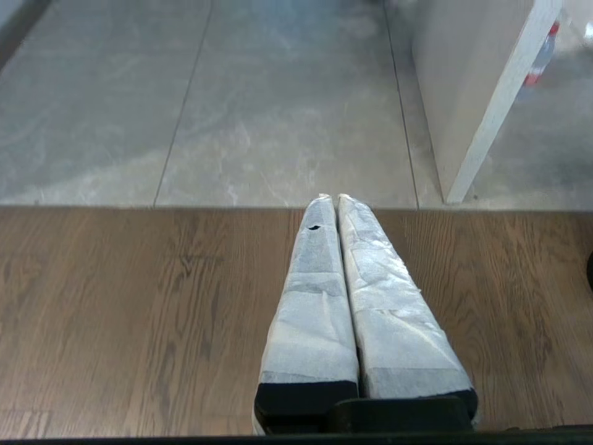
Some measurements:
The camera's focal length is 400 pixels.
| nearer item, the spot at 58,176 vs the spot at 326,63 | spot at 58,176 |
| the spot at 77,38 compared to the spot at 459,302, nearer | spot at 459,302 |
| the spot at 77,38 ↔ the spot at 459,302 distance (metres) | 1.409 |
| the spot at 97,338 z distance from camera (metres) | 0.756 |
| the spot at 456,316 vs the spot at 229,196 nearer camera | spot at 456,316 |
